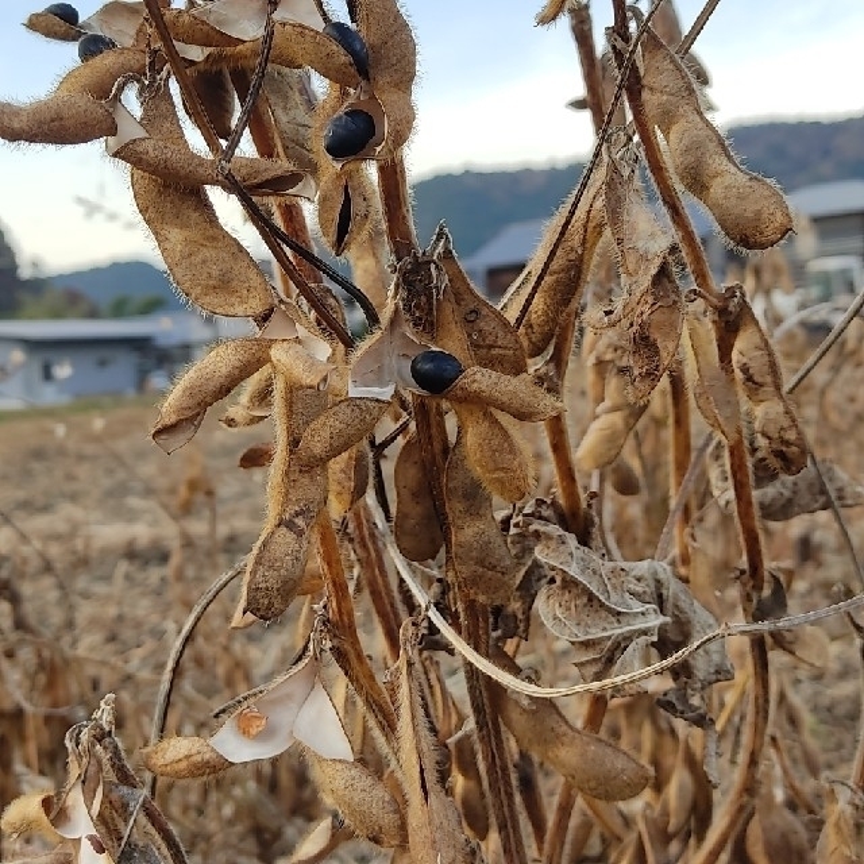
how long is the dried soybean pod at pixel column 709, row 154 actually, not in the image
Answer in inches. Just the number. 2.0
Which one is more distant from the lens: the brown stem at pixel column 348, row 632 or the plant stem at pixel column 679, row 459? plant stem
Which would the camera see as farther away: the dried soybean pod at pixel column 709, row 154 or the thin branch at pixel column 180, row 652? thin branch
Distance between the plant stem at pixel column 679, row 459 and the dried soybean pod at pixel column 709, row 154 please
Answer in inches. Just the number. 5.6
